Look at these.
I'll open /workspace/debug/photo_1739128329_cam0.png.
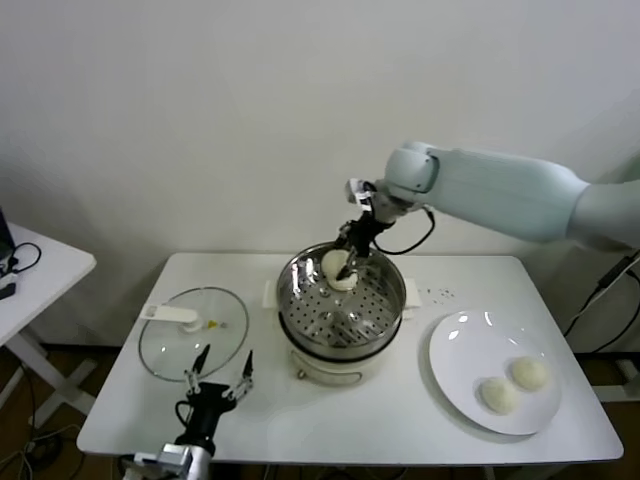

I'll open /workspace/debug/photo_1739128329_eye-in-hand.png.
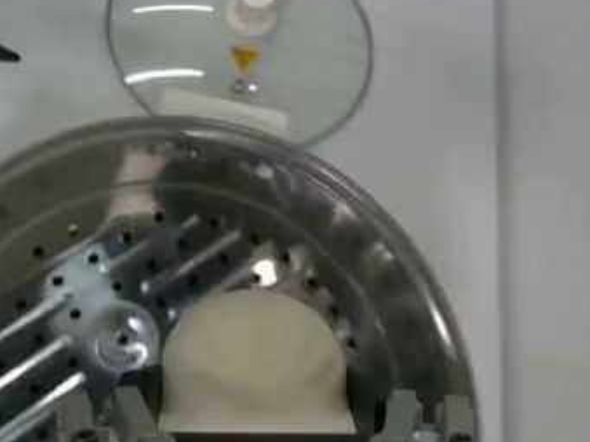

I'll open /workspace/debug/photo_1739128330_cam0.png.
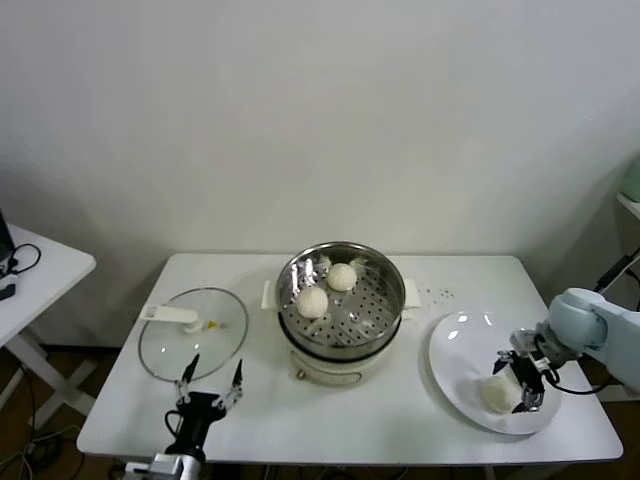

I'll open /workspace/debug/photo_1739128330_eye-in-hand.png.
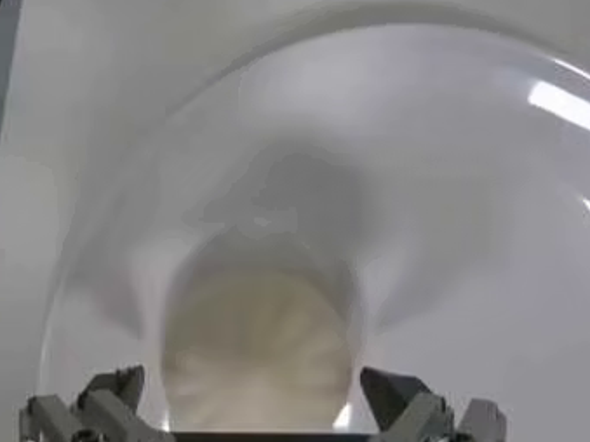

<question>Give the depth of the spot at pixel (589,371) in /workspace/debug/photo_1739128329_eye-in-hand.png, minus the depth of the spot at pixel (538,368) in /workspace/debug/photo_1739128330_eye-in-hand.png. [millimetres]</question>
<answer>191</answer>
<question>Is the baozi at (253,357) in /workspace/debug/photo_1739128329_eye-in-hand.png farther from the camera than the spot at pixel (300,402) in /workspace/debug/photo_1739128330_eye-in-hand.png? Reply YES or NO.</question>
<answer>NO</answer>
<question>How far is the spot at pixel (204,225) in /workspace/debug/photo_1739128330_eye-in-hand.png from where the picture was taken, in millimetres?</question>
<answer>250</answer>
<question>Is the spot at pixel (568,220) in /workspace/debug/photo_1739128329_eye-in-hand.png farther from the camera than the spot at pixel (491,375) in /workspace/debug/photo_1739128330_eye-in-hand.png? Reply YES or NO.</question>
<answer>YES</answer>
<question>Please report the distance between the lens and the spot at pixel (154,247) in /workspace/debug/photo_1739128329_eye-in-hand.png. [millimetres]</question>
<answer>352</answer>
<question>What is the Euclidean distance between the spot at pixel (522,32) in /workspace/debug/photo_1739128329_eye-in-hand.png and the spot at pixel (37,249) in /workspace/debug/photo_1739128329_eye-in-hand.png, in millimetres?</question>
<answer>589</answer>
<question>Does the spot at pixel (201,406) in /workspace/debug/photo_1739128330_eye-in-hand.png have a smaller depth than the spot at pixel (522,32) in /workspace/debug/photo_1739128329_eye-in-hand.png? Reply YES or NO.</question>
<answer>YES</answer>
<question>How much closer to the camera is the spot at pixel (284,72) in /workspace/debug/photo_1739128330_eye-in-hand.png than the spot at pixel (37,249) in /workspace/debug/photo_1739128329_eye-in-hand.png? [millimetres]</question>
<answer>83</answer>
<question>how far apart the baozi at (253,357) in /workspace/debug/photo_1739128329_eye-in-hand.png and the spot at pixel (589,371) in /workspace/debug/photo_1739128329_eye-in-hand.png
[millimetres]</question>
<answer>346</answer>
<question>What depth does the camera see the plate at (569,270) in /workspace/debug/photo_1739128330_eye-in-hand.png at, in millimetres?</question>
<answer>275</answer>
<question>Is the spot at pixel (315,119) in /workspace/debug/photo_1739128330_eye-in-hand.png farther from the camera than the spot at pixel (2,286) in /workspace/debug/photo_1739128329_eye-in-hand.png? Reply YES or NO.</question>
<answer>NO</answer>
